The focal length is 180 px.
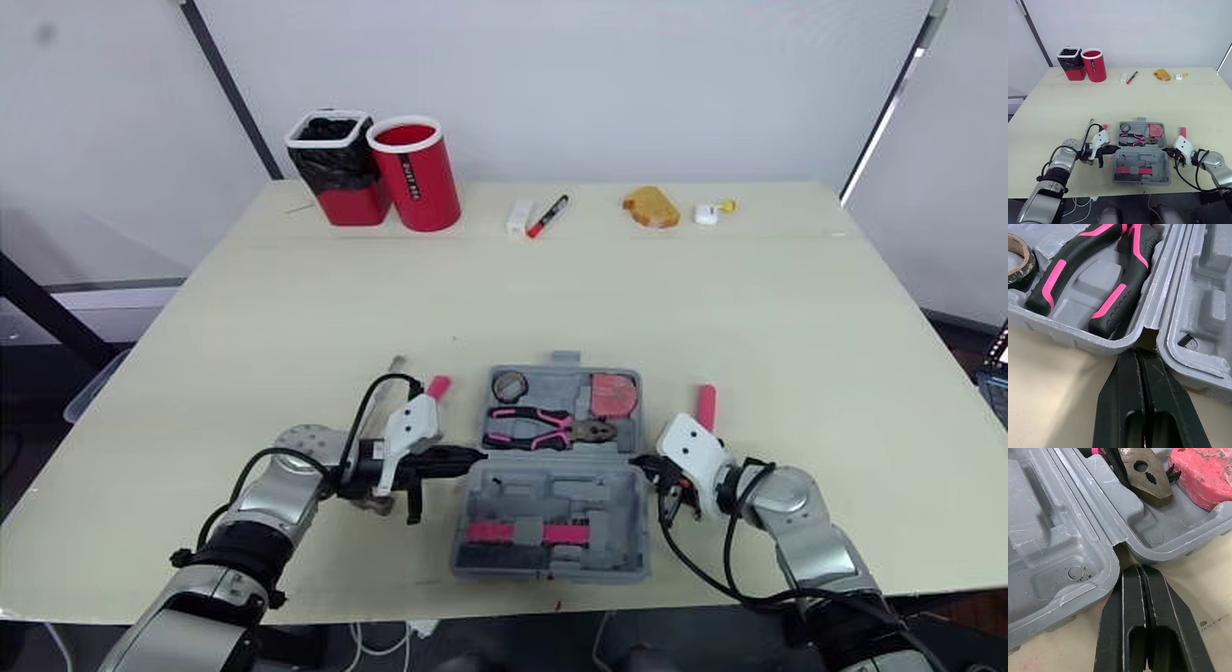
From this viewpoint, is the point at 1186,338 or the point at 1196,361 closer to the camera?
the point at 1196,361

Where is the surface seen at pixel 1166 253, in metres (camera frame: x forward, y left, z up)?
(0.104, -0.027, 0.047)

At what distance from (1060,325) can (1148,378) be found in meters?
0.043

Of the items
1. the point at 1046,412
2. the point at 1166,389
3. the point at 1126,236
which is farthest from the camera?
the point at 1126,236

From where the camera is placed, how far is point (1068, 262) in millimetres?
98

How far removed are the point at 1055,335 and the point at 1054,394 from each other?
0.029 meters

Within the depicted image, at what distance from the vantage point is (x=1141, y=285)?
0.317 ft

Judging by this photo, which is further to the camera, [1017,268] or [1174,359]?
[1017,268]

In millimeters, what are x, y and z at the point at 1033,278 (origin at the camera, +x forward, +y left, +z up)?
(101, 48, 32)

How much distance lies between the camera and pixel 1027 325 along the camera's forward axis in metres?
0.084

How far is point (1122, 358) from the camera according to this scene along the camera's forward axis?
7.6 centimetres

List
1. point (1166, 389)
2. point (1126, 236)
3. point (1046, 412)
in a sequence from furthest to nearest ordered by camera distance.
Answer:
point (1126, 236) → point (1046, 412) → point (1166, 389)

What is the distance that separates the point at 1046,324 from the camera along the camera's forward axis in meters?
0.077

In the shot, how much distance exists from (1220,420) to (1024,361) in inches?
3.89

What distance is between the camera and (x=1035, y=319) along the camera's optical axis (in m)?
0.076

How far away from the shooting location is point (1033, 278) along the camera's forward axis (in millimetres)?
101

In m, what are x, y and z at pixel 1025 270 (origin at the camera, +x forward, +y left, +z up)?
(0.094, 0.049, 0.034)

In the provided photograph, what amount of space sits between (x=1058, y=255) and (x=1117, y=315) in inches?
1.85

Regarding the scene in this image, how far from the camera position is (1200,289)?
11.8 cm

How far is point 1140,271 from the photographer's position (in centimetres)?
9.8

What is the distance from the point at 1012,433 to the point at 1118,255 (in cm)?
11.4

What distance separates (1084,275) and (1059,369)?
0.054 metres

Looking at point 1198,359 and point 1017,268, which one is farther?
point 1017,268
